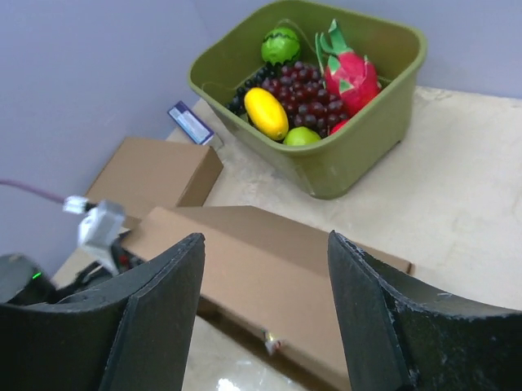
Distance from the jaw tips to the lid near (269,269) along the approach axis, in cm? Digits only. 5.2
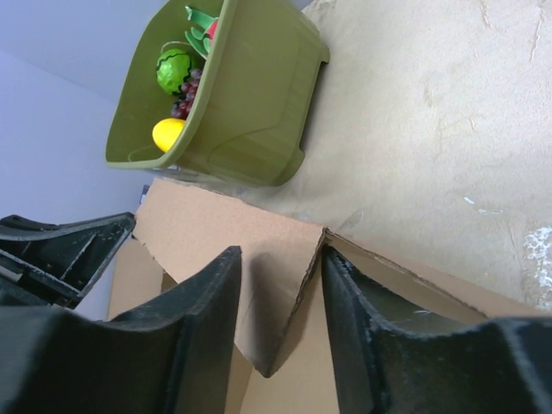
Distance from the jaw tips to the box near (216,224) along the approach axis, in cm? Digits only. 4.1
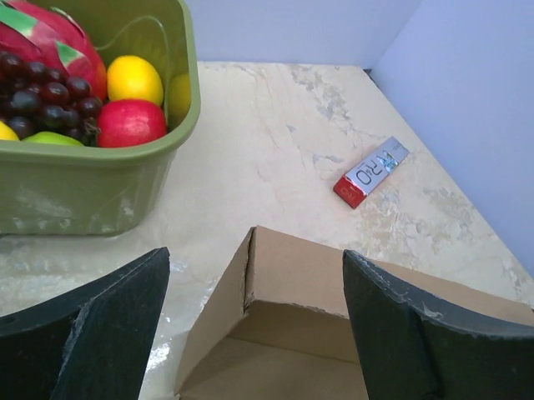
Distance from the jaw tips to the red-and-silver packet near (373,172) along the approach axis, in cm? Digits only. 30.6
